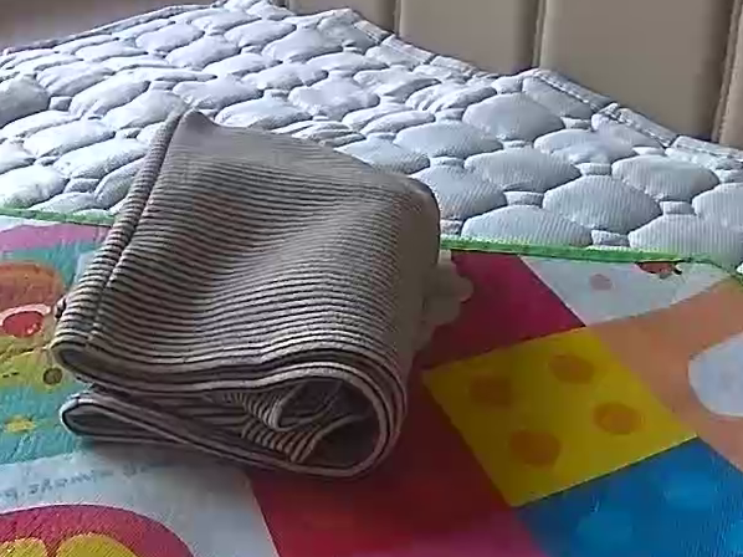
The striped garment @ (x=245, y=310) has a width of 14.7 centimetres.
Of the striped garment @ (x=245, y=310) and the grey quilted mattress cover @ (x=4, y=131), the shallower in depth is the striped garment.
